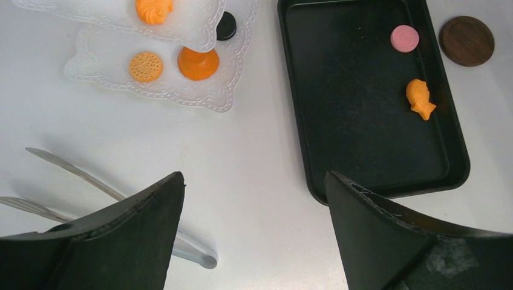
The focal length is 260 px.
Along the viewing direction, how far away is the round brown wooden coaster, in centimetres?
42.7 centimeters.
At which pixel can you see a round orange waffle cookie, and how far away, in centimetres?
(146,66), 38.1 centimeters
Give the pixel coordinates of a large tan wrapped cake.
I don't see the large tan wrapped cake anywhere in the frame.
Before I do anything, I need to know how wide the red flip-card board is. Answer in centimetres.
I don't see a red flip-card board.
